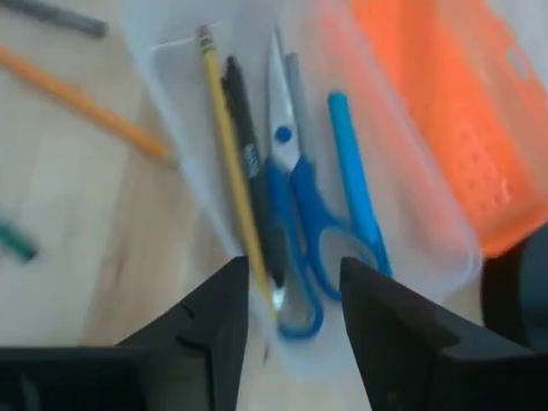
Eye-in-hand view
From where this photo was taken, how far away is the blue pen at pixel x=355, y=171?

8.9 inches.

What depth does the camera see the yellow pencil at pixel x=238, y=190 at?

8.1 inches.

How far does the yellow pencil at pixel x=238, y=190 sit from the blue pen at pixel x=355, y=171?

2.9 inches.

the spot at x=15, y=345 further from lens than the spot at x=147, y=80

No.

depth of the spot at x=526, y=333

9.1 inches.

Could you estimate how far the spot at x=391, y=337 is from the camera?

3.0 inches.

